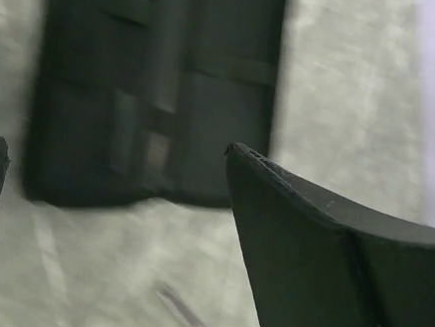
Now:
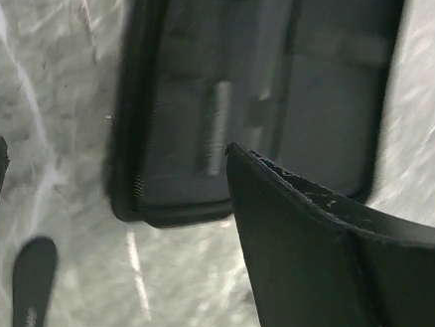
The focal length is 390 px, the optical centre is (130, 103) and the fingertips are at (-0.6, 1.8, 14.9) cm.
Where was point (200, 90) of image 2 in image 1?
[103, 100]
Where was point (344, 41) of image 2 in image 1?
[235, 64]
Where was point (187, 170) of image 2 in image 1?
[97, 164]
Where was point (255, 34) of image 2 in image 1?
[153, 56]
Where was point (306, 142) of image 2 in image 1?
[207, 147]
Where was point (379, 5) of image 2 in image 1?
[263, 35]
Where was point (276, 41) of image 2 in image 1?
[175, 62]
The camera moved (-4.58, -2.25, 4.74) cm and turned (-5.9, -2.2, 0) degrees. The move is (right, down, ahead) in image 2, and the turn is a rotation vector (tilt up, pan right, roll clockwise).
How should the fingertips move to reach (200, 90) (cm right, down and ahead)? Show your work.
Same point in image 1: (103, 100)
Lens distortion: small
Corrected for the turn = (103, 100) rotated by (5.9, 2.2, 0) degrees = (118, 60)
Disparity in x = 118 - 200 = -82 px
Pixels from centre = 118 - 130 = -12 px
Depth = (focal length * move right - pixels from centre * move ahead) / disparity = (390 * (-4.58) - (-12) * 4.74) / (-82) = (-1786.2 - (-56.88)) / (-82) = -1729.32 / (-82) = 21.1 cm
Right of the camera = (x - centre x) * depth / focal length = (200 - 130) * 21.1 / 390 = 3.8 cm
Down from the camera = (y - centre y) * depth / focal length = (90 - 103) * 21.1 / 390 = -0.7 cm
Offset = (right, down, depth) - fingertips = (3.8, -0.7, 21.1) - (-0.6, 1.8, 14.9) = (4.4, -2.5, 6.2) cm
Is that point where the fingertips would close? no
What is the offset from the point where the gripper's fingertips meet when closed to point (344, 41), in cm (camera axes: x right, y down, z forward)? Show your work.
Same point in image 1: (235, 64)
Lens distortion: small
Corrected for the turn = (235, 64) rotated by (5.9, 2.2, 0) degrees = (253, 22)
Disparity in x = 253 - 344 = -91 px
Pixels from centre = 253 - 130 = 123 px
Depth = (focal length * move right - pixels from centre * move ahead) / disparity = (390 * (-4.58) - 123 * 4.74) / (-91) = (-1786.2 - 583.02) / (-91) = -2369.22 / (-91) = 26.0 cm
Right of the camera = (x - centre x) * depth / focal length = (344 - 130) * 26.0 / 390 = 14.3 cm
Down from the camera = (y - centre y) * depth / focal length = (41 - 103) * 26.0 / 390 = -4.1 cm
Offset = (right, down, depth) - fingertips = (14.3, -4.1, 26.0) - (-0.6, 1.8, 14.9) = (14.9, -5.9, 11.1) cm
Is that point where the fingertips would close? no
